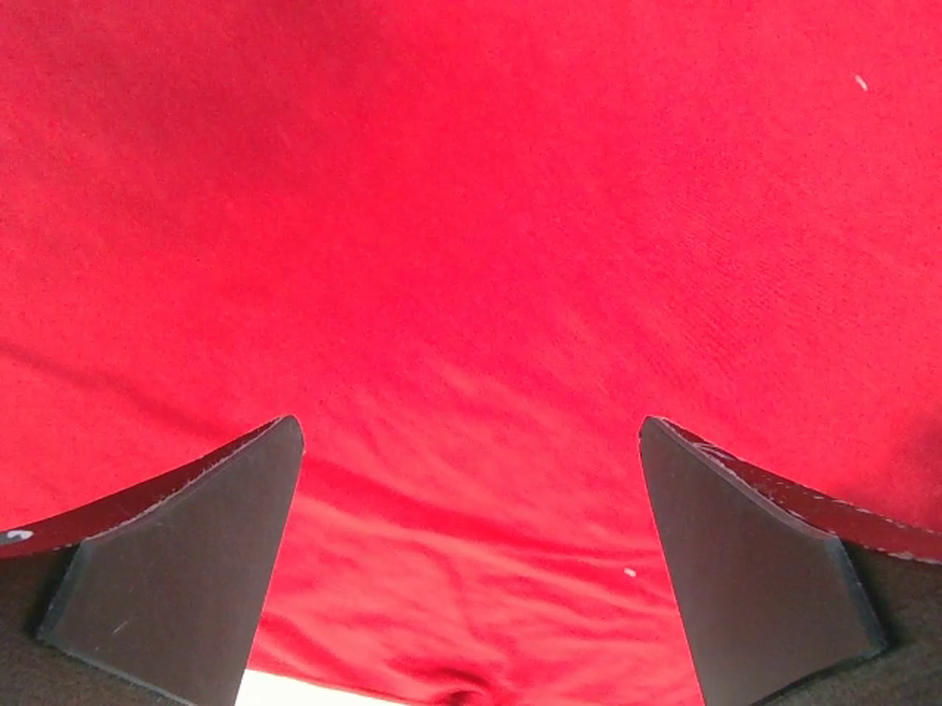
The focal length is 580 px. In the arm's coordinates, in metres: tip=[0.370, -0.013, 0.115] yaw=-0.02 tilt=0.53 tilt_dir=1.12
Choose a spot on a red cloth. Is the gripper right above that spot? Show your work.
Red cloth: pixel (473, 236)
Spot straight below the gripper: (416, 321)
Offset right in the picture ≈ 0.023 m
Offset up in the picture ≈ 0.032 m
Picture right, in the arm's axes = (cos(yaw), sin(yaw)) = (cos(-0.02), sin(-0.02)) = (1.000, -0.020)
Picture up, in the arm's axes = (-sin(yaw), cos(yaw)) = (0.020, 1.000)
Move = offset right × picture right + offset up × picture up = 0.023 × (1.000, -0.020) + 0.032 × (0.020, 1.000) = (0.024, 0.032) m
New position = tip + move = (0.370, -0.013) + (0.024, 0.032) = (0.394, 0.019) m
Distance to move = √(0.024² + 0.032²) = 0.040 m
Lined up (within 0.02 m)? 0.040 ≥ 0.02, so no
